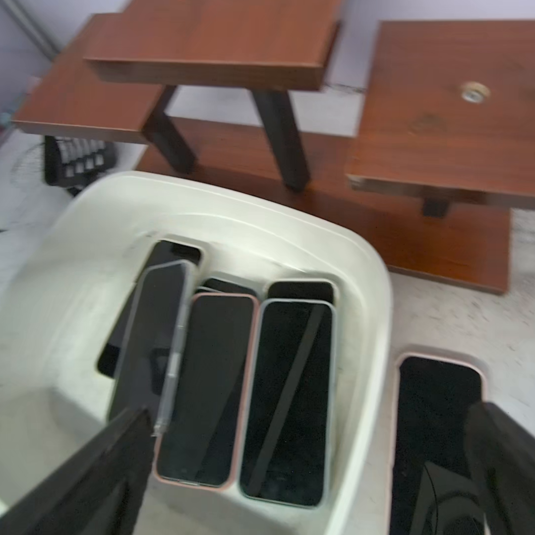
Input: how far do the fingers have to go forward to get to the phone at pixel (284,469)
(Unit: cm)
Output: 10.1 centimeters
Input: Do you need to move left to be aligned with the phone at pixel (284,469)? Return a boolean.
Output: True
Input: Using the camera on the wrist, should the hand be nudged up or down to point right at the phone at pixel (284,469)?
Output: Down
